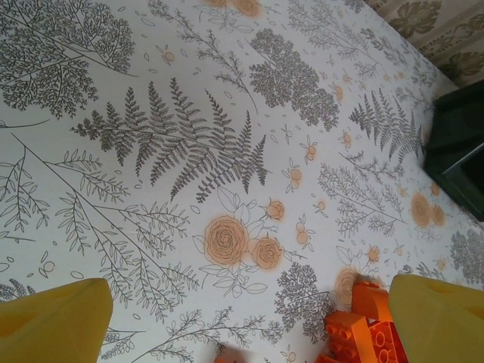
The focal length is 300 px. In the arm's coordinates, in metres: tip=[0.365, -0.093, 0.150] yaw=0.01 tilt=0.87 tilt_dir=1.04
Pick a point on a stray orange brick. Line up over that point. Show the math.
Stray orange brick: at (346, 328)
Spot straight below the gripper: (148, 274)
Offset right in the image ~ 0.166 m
Offset up in the image ~ -0.049 m
Image right, in the arm's axes = (cos(yaw), sin(yaw)) = (cos(0.01), sin(0.01)) = (1.000, 0.010)
Image up, in the arm's axes = (-sin(yaw), cos(yaw)) = (-0.010, 1.000)
Move = offset right * image right + offset up * image up = 0.166 * (1.000, 0.010) + (-0.049) * (-0.010, 1.000) = (0.166, -0.047) m
Goal = tip + move = (0.365, -0.093) + (0.166, -0.047) = (0.531, -0.140) m
Distance to move = sqrt(0.166**2 + (-0.047)**2) = 0.173 m
Lined up to begin with (within 0.02 m)? 0.173 >= 0.02, so no
